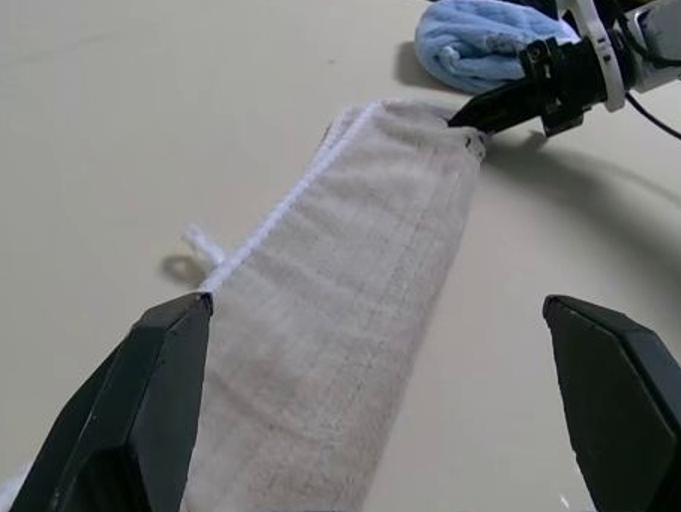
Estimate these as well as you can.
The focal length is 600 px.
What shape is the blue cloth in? A rounded, rolled-up bundle
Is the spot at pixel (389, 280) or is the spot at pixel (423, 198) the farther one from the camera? the spot at pixel (423, 198)
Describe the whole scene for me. A greyish-beige cloth with a white stitched edge lies on a pale, smooth surface, and a black gripper on another arm is at its far end. A light blue cloth is bundled up behind that gripper. Two dark gripper fingers show at the lower left and right edges of the view.
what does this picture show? A wrist-camera view of a greyish cloth on a pale surface, with a second robot gripper at its far end and a blue cloth nearby.
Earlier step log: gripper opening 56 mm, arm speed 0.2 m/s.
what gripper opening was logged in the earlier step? 56 mm
